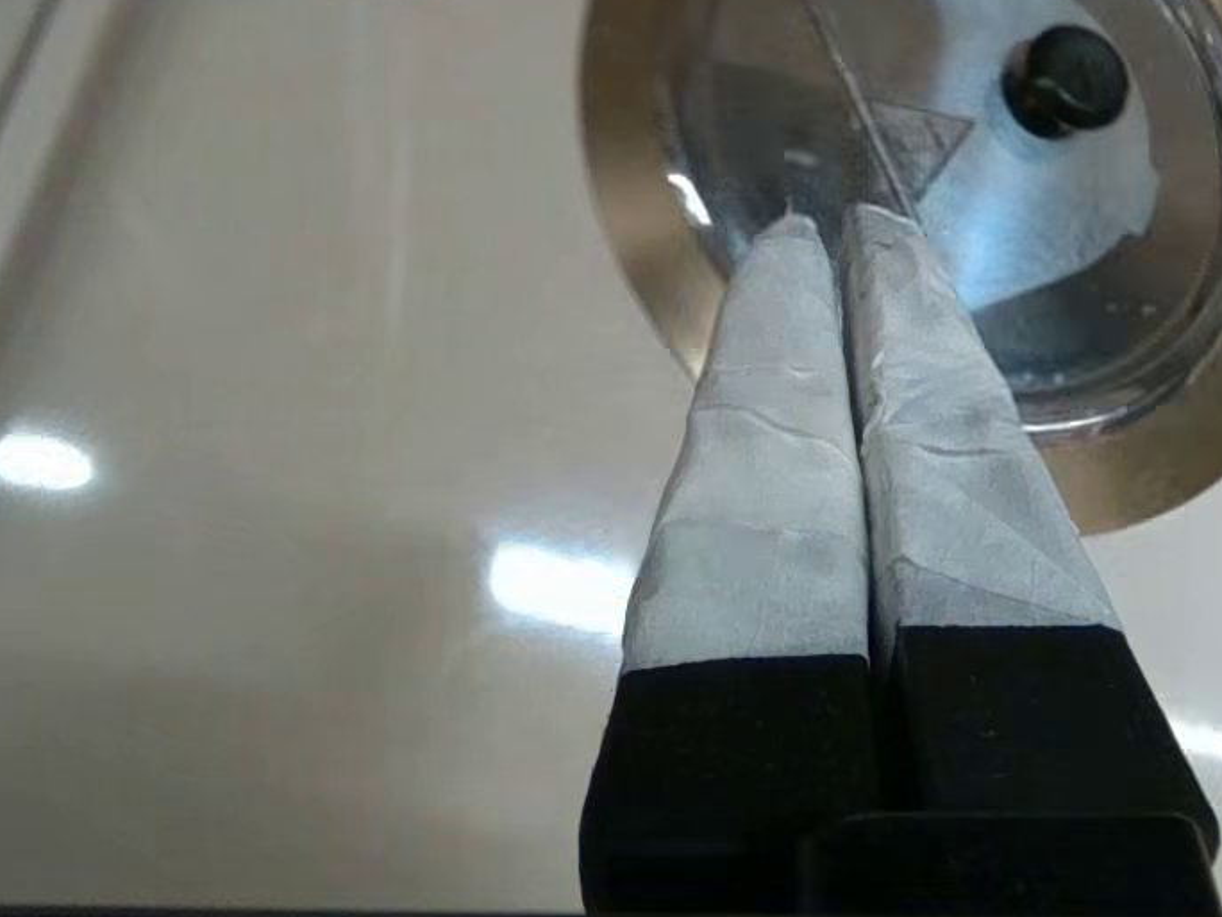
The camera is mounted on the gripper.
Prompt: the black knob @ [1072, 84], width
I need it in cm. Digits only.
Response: 4.5

